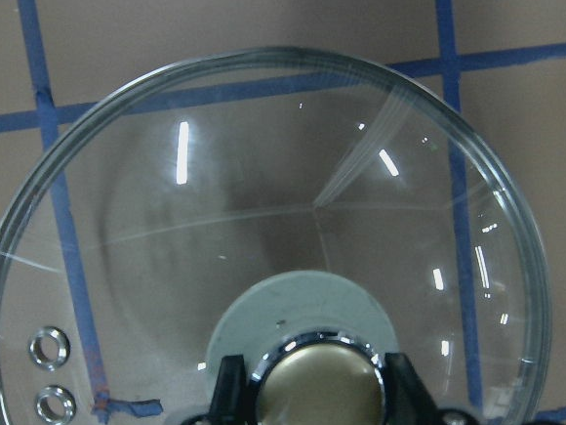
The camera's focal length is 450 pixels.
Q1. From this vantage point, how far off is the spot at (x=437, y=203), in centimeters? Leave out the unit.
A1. 27.8

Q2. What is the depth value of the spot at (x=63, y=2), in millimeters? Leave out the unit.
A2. 252

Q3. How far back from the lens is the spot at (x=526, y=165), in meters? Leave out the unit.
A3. 0.283

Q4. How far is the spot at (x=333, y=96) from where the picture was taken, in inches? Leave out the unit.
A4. 10.4

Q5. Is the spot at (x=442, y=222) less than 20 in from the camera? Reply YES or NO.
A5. YES

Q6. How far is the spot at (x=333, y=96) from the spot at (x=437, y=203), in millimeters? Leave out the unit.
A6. 92

